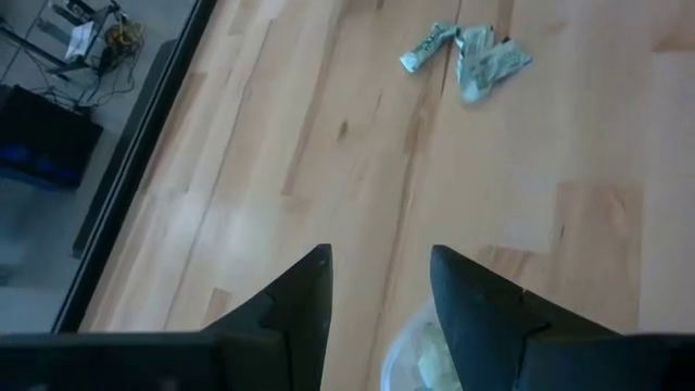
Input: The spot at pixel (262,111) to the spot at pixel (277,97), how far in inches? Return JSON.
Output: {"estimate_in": 0.9}
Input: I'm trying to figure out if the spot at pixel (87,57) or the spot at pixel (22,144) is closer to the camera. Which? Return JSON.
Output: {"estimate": "spot at pixel (22,144)"}
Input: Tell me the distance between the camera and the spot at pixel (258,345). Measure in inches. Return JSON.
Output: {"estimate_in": 1.8}
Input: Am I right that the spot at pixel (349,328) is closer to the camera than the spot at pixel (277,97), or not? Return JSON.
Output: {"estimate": true}
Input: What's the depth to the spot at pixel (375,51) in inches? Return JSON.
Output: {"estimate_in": 12.9}
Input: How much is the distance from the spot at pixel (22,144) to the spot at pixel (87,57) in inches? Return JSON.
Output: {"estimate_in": 33.7}
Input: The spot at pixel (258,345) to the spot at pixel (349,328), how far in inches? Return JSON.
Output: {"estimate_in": 8.6}
